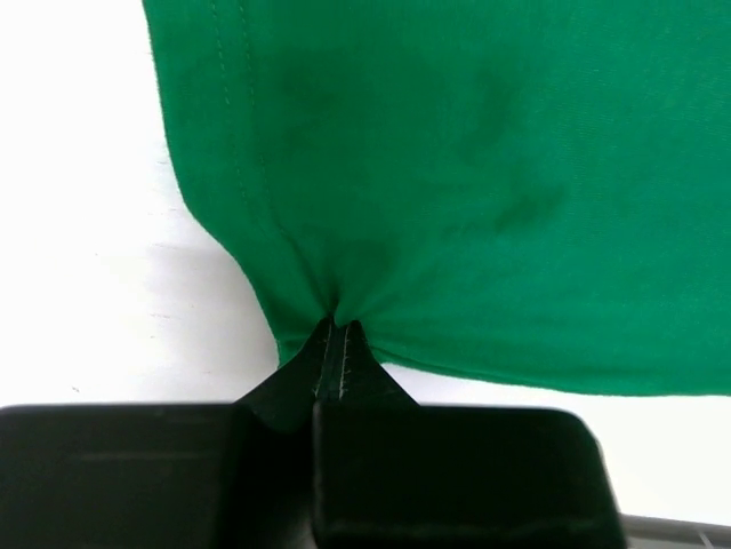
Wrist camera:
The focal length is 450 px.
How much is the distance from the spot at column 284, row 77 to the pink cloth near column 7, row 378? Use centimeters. I can't tell, because I don't see any pink cloth.
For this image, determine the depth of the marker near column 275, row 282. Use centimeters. I don't see a marker.
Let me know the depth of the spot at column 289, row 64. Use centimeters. 9.7 cm
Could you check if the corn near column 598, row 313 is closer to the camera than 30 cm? The camera can't see the corn from here.
